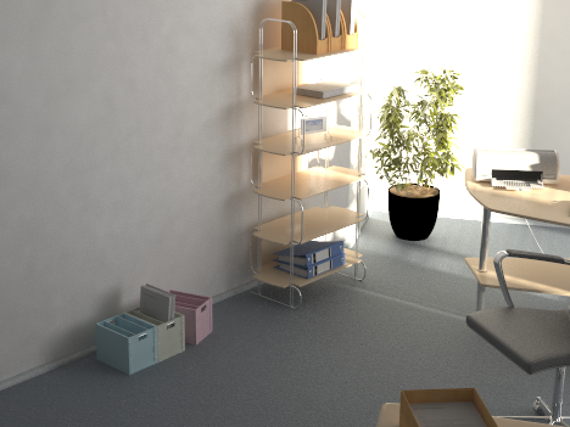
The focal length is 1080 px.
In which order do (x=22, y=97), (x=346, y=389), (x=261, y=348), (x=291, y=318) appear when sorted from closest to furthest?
(x=22, y=97) < (x=346, y=389) < (x=261, y=348) < (x=291, y=318)

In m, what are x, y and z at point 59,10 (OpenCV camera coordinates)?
(-1.02, -0.91, 4.79)

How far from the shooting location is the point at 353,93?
5940 mm

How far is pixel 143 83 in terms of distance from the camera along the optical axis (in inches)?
207

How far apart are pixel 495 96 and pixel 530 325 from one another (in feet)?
9.85

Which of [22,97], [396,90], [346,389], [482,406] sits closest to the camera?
[482,406]

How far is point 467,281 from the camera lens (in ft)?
20.9

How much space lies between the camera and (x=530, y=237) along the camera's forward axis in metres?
7.11

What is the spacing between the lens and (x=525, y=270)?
577 centimetres

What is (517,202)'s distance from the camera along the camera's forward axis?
5.41 metres

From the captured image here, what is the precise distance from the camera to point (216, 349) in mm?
5438

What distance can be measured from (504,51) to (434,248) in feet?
4.51

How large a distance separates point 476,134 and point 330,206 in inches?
50.0

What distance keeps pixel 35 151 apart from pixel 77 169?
0.27 meters

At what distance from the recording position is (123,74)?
5.16 metres

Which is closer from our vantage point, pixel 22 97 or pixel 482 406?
pixel 482 406

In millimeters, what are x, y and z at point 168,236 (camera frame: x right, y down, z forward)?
(-611, 121, 5646)

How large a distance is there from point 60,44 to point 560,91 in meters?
3.57

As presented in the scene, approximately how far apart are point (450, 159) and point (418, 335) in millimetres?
2040

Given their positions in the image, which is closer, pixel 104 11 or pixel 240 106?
pixel 104 11

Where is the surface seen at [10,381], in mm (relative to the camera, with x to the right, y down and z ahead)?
(-1289, 789, 5019)

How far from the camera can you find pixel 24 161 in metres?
4.83

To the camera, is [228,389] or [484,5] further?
[484,5]
